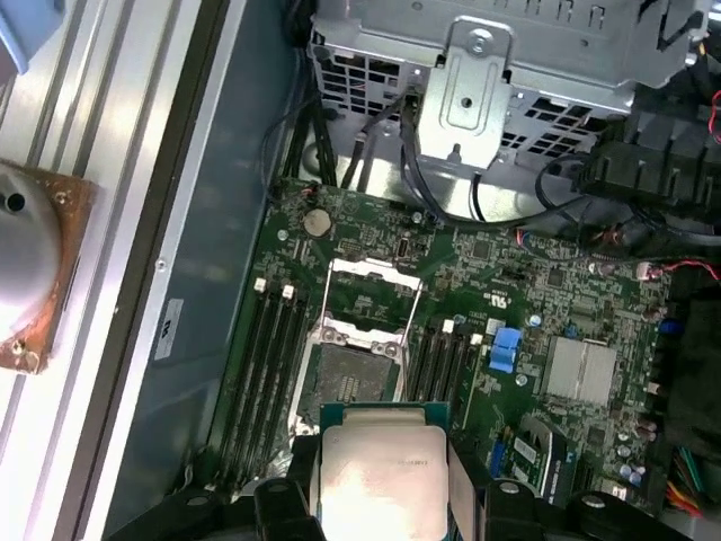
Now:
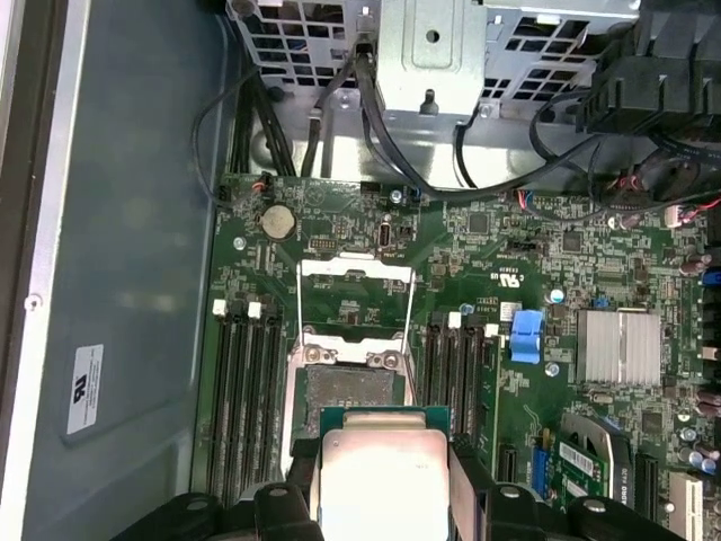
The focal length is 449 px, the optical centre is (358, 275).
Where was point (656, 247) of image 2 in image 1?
[625, 294]
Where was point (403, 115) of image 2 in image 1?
[433, 160]
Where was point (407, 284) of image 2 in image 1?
[414, 291]
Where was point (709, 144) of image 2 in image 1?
[676, 219]
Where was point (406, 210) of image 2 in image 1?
[423, 230]
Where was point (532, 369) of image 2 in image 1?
[505, 376]
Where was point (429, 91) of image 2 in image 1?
[457, 145]
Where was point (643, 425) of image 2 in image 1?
[589, 438]
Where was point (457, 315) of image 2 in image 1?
[451, 322]
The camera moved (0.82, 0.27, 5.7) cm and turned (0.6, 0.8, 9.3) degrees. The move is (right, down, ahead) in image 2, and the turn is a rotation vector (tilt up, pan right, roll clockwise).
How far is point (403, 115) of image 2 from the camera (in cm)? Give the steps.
In image 1: (433, 160)
Lens distortion: small
With the camera's turn undone = (433, 160) rotated by (-0.6, -0.8, -9.3) degrees = (407, 155)
Disparity in y = 155 - 115 = 40 px
Pixels from centre = 155 - 275 = -120 px
Depth = (focal length * move down - pixels from centre * move ahead) / disparity = (449 * 0.27 - (-120) * 5.7) / 40 = (121.23 - (-684)) / 40 = 805.23 / 40 = 20.1 cm
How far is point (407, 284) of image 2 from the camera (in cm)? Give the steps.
In image 1: (414, 291)
Lens distortion: small
With the camera's turn undone = (414, 291) rotated by (-0.6, -0.8, -9.3) degrees = (410, 287)
Disparity in x = 410 - 407 = 3 px, too small to triangulate
Depth by eye ≈ 27.3 cm
